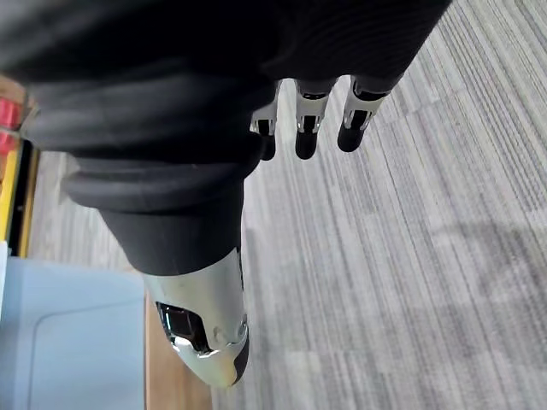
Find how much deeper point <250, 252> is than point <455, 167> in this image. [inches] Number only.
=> 10.5
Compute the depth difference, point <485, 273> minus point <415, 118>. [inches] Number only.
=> -4.0
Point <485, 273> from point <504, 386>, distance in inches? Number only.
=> 7.1
